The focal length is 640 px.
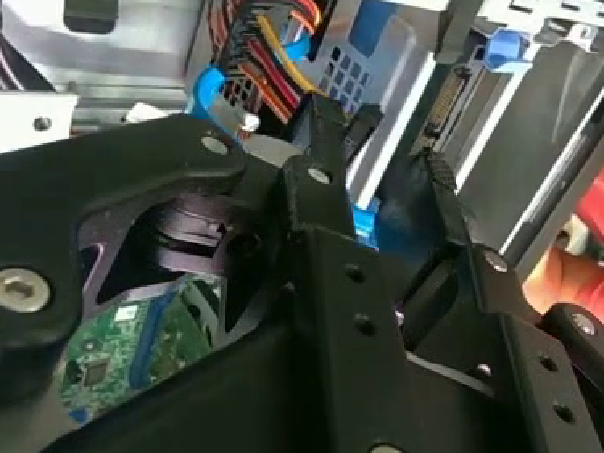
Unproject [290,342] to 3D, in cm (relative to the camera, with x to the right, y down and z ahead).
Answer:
(-0.1, 1.5, 8.4)

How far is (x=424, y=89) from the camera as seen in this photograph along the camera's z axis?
8.30 inches

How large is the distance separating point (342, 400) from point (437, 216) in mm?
71

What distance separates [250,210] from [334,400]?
4.9cm

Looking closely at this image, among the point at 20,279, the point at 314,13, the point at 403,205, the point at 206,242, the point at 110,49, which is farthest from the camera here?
the point at 110,49

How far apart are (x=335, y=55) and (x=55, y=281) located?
7.29 inches

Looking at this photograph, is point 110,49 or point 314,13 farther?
point 110,49

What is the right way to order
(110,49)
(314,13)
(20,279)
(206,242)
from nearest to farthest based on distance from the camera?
(20,279), (206,242), (314,13), (110,49)

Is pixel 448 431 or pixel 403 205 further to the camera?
pixel 403 205

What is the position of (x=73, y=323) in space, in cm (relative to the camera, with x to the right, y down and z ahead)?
(-2.4, 1.0, 6.8)

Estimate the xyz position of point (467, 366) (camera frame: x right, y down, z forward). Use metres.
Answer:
(0.026, 0.022, 0.101)

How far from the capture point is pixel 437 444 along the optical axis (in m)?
0.079

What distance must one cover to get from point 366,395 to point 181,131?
59 millimetres

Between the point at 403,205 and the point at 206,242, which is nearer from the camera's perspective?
the point at 206,242

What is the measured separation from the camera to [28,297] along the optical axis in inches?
2.66

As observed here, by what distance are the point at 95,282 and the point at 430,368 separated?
5.0 centimetres

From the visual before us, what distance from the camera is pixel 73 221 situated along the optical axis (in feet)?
0.262

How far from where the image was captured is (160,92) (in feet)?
1.090

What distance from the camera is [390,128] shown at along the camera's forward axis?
0.217 meters

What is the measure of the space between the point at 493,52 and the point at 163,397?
0.548ft

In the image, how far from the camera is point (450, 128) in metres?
0.221

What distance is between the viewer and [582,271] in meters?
0.834

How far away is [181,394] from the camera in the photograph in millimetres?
71
